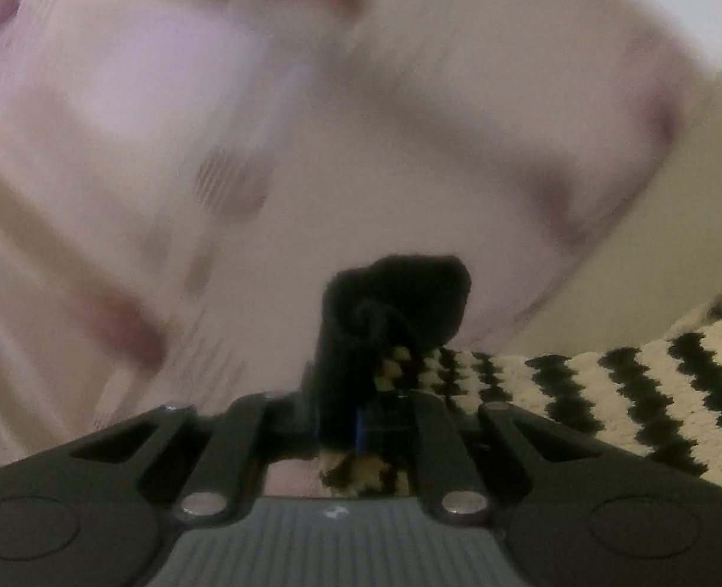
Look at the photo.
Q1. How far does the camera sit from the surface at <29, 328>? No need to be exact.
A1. ~53cm

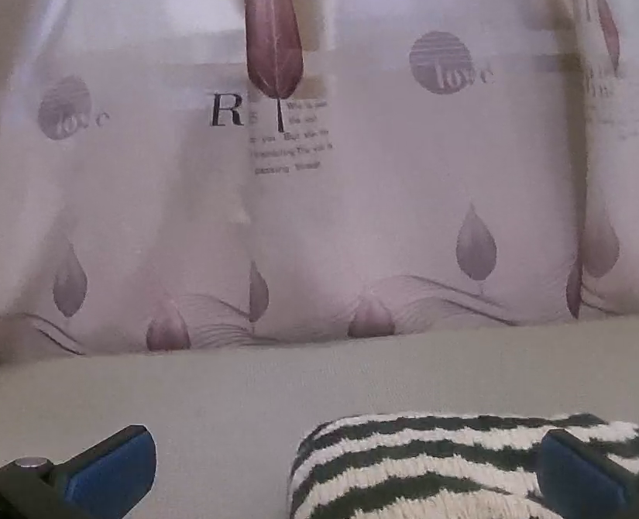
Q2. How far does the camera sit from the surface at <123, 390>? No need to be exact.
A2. ~60cm

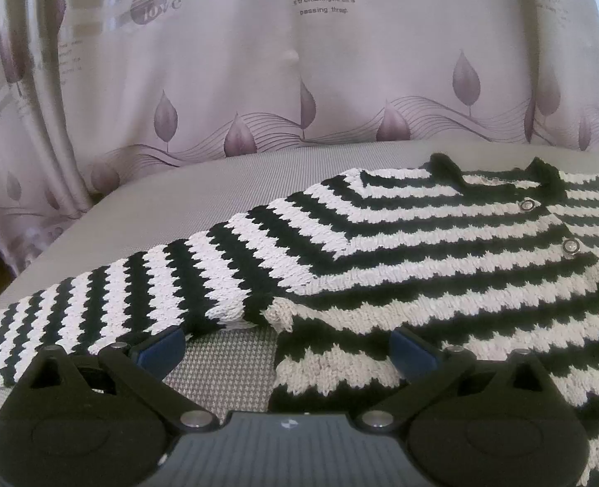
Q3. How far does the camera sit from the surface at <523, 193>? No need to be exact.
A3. ~26cm

